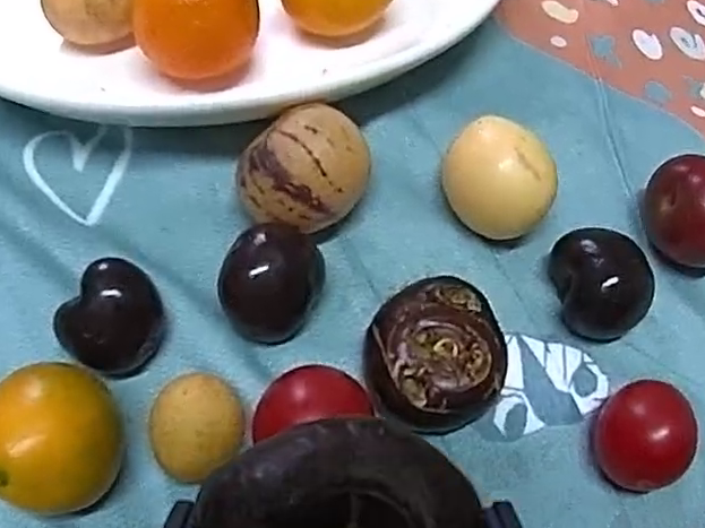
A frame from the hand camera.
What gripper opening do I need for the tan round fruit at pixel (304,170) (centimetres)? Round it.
4 cm
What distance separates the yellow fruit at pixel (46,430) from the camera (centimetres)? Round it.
15 cm
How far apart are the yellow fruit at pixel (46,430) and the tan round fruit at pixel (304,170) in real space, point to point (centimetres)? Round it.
10 cm
